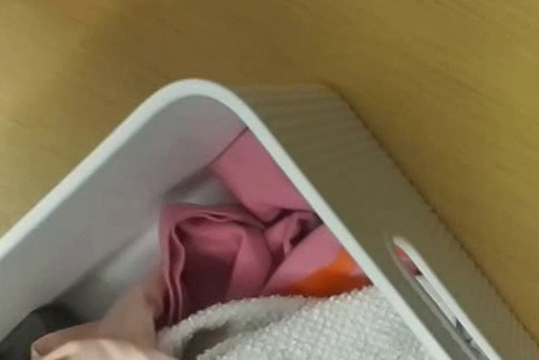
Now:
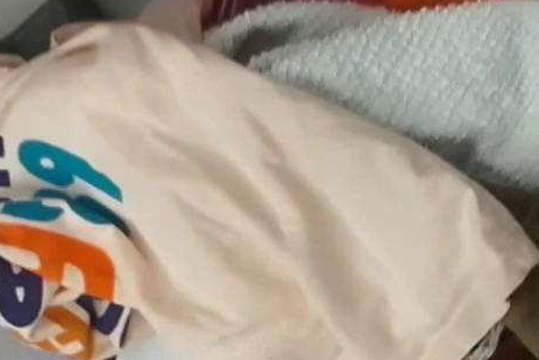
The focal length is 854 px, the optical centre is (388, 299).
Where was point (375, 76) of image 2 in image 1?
[299, 357]
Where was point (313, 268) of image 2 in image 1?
out of view
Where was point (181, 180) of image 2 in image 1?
out of view
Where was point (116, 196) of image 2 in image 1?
out of view
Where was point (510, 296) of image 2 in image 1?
out of view
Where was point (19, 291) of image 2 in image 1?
out of view
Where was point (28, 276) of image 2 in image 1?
out of view
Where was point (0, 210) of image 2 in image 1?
out of view
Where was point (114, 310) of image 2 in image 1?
out of view
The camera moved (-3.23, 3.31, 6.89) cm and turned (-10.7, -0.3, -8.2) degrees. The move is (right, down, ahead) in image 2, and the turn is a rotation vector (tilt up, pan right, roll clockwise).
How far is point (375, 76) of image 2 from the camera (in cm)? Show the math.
Same point in image 1: (299, 357)
Lens distortion: small
With the camera's turn undone = (299, 357) rotated by (10.7, 0.3, 8.2) degrees = (307, 184)
Shift in y = 184 − 76 = 108 px
Pixels from centre = 184 − 299 = -115 px
Depth = (focal length × move down − pixels from centre × move ahead) / shift = (854 × 3.31 − (-115) × 6.89) / 108 = (2826.74 − (-792.35)) / 108 = 3619.09 / 108 = 33.5 cm
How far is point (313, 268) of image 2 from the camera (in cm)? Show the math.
Same point in image 1: out of view, so can't triangulate
Depth ≈ 35.5 cm
